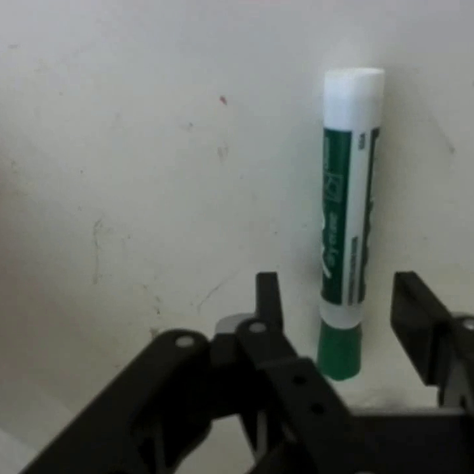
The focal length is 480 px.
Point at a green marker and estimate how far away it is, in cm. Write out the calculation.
Location: (343, 216)
Edge pixels: (322, 221), (370, 225)
Apparent size = √((370 − 322)² + (225 − 221)²) = 48 px
Physical size ≈ 1.7 cm
Depth = focal length × physical size ÷ apparent size = 480 × 1.7 ÷ 48 = 17.0 cm
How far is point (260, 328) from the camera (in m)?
0.125
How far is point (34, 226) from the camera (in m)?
0.177
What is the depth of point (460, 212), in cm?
18.0
